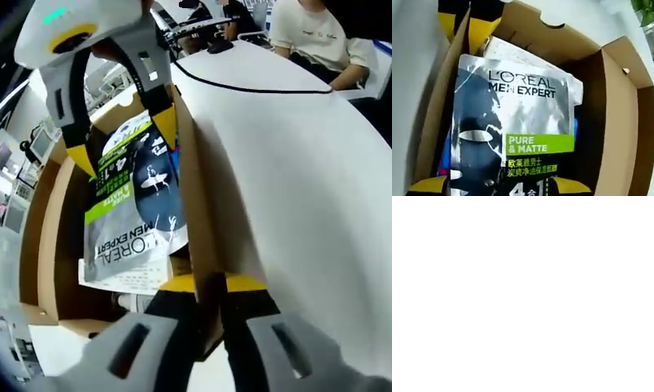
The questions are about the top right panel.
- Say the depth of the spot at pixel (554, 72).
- 16.5 centimeters.
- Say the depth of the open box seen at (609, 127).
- 15.8 centimeters.
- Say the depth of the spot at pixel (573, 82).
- 17.7 centimeters.
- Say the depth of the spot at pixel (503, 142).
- 12.5 centimeters.
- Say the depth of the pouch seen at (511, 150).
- 12.6 centimeters.
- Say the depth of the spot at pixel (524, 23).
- 16.2 centimeters.
